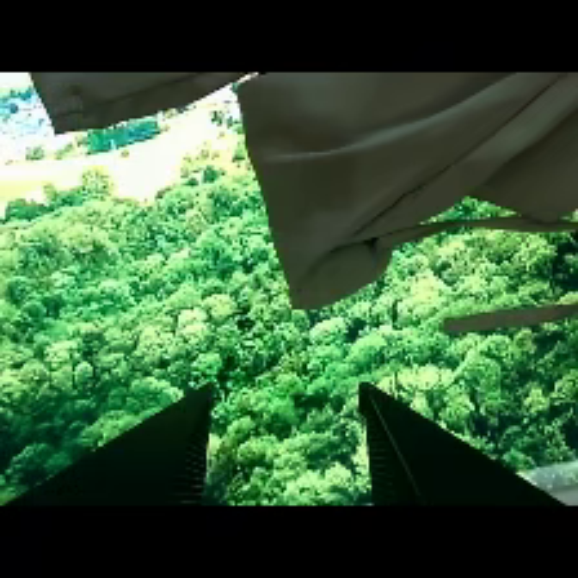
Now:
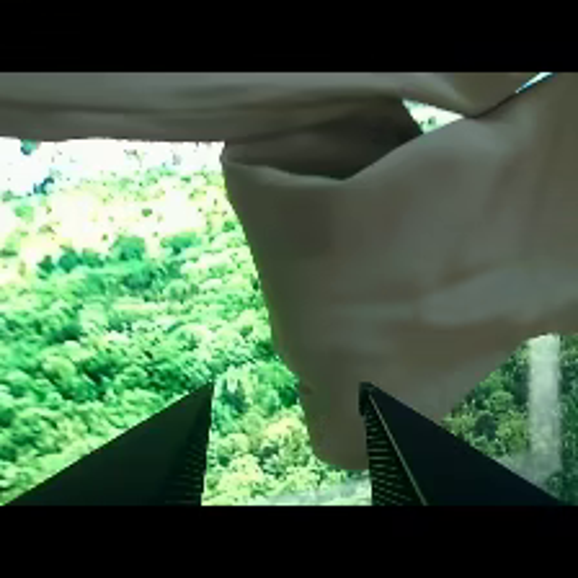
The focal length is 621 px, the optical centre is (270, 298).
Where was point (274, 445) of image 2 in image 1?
[446, 259]
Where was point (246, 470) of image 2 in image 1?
[427, 278]
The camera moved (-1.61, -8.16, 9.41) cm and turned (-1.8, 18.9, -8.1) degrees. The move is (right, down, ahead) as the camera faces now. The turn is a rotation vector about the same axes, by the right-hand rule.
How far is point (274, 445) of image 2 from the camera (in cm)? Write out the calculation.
In image 1: (446, 259)
Lens distortion: small
Corrected for the turn = (446, 259) rotated by (1.8, -18.9, 8.1) degrees = (242, 251)
Parallax in y = 251 - 445 = -194 px
Pixels from centre = 251 - 298 = -47 px
Depth = (focal length · move down - pixels from centre · move ahead) / parallax = (621 · (-8.16) - (-47) · 9.41) / (-194) = (-5067.36 - (-442.27)) / (-194) = -4625.09 / (-194) = 23.8 cm
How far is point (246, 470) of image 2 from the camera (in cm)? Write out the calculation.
In image 1: (427, 278)
Lens distortion: small
Corrected for the turn = (427, 278) rotated by (1.8, -18.9, 8.1) degrees = (222, 267)
Parallax in y = 267 - 470 = -203 px
Pixels from centre = 267 - 298 = -31 px
Depth = (focal length · move down - pixels from centre · move ahead) / parallax = (621 · (-8.16) - (-31) · 9.41) / (-203) = (-5067.36 - (-291.71)) / (-203) = -4775.65 / (-203) = 23.5 cm
